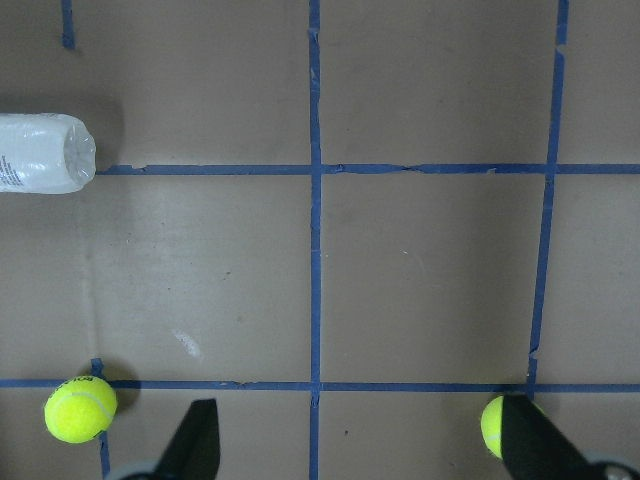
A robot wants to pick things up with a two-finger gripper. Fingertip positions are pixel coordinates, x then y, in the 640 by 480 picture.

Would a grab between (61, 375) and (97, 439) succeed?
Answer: Yes

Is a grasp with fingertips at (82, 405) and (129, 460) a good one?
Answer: No

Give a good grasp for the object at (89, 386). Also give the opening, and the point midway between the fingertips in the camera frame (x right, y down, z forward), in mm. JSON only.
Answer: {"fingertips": [[52, 378], [115, 433]], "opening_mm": 87, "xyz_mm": [-255, 179, 486]}

